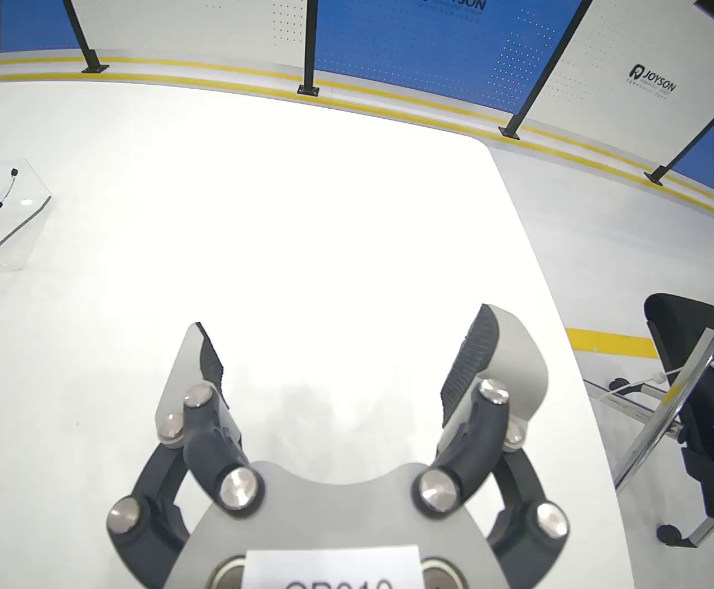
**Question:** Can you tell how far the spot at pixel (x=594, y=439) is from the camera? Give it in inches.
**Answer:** Roughly 7.4 inches.

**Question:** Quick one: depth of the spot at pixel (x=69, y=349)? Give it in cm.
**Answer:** Roughly 17.5 centimetres.

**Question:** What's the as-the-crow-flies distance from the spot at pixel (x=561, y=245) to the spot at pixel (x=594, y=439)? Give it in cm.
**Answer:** Roughly 158.7 centimetres.

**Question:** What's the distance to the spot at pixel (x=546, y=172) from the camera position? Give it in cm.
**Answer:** Roughly 178.5 centimetres.

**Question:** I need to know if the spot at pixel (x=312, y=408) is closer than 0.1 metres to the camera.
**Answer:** Nope.

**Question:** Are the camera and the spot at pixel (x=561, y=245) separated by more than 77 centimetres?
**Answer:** Yep.

